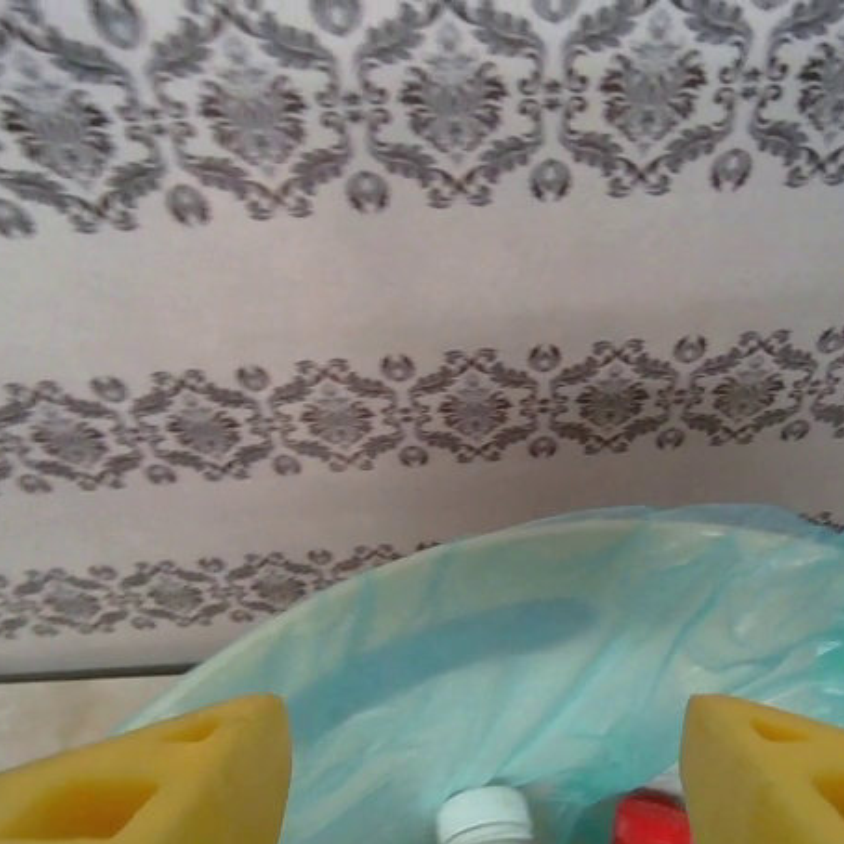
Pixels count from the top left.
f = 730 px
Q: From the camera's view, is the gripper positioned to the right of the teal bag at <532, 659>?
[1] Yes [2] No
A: 2
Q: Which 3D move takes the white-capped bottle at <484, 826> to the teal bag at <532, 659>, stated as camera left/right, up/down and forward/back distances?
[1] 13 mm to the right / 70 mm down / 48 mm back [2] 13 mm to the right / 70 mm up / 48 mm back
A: 2
